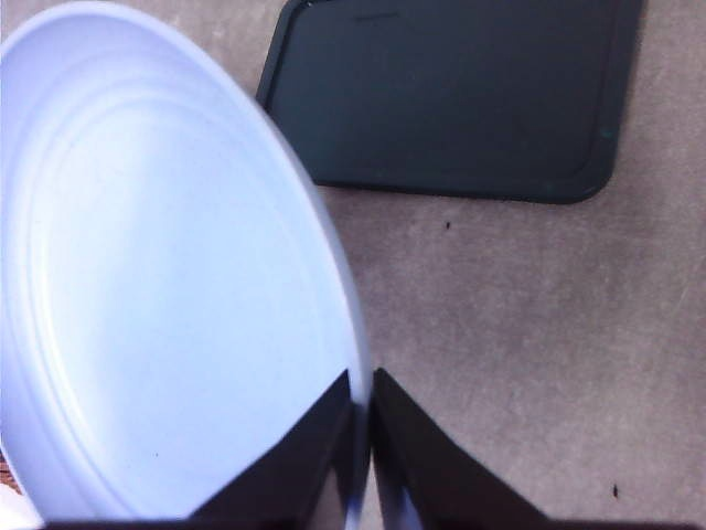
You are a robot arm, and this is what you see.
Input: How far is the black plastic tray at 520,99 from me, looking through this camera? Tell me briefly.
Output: 0.303 m from the camera.
